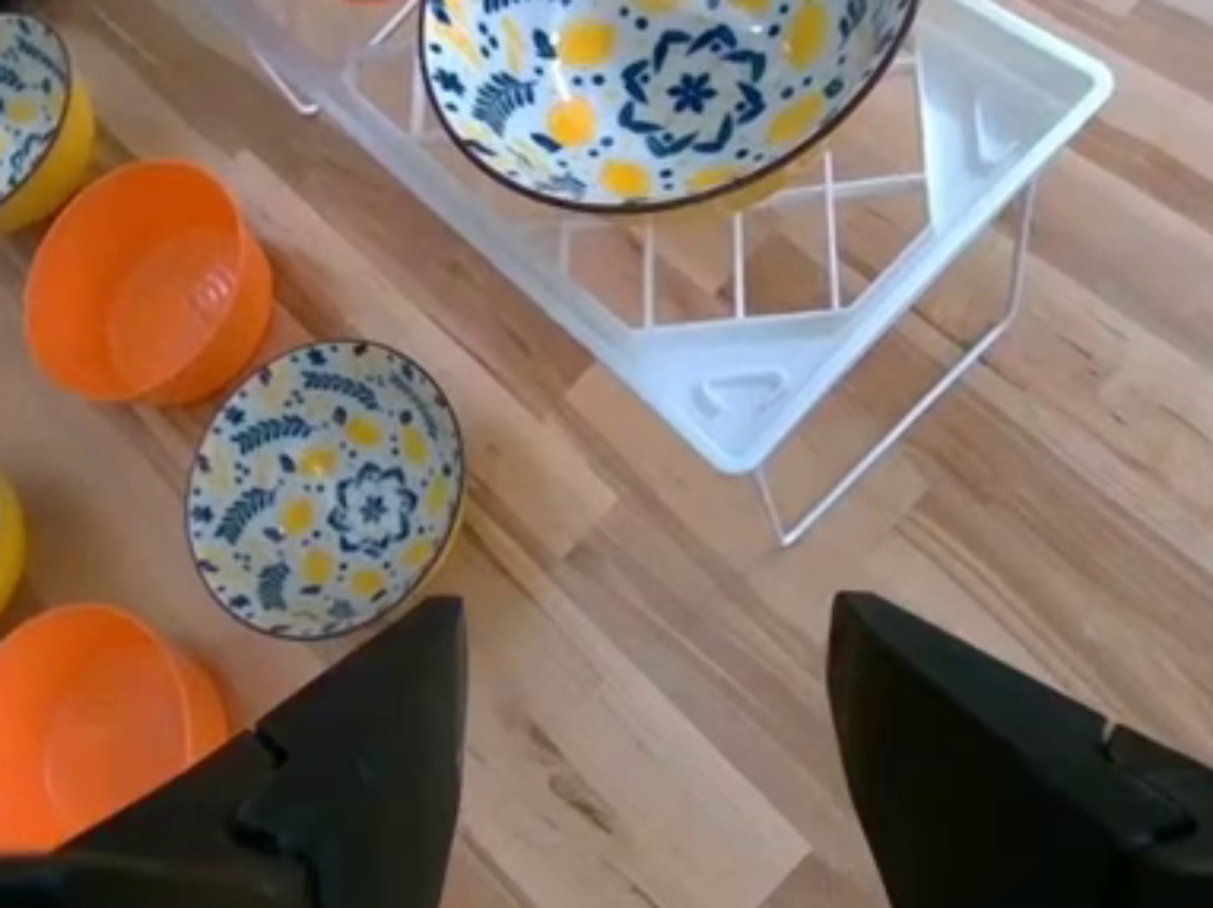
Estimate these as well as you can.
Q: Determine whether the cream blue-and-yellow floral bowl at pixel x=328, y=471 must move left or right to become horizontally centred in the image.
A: Right
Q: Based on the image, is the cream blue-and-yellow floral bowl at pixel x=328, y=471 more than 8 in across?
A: No
